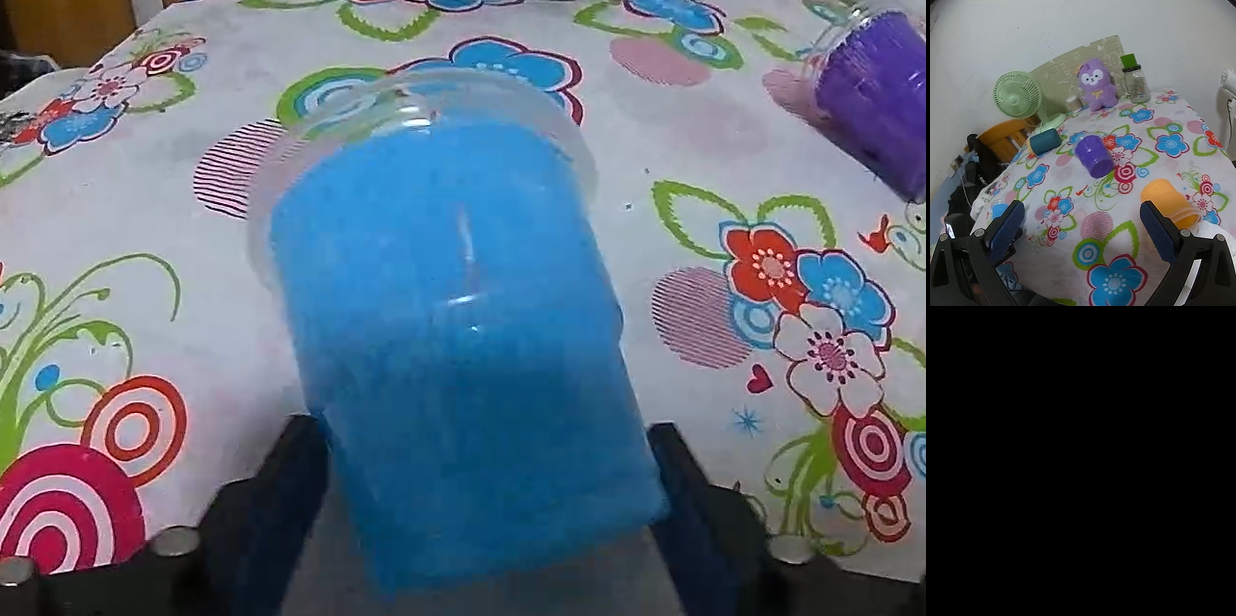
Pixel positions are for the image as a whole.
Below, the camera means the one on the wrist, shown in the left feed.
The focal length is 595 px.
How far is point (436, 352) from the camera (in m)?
0.090
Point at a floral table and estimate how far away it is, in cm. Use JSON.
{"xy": [108, 198], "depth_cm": 18.7}
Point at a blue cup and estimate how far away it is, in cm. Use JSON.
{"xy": [461, 335], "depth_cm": 9.0}
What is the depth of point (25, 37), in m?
0.655
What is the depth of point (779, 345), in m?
0.160
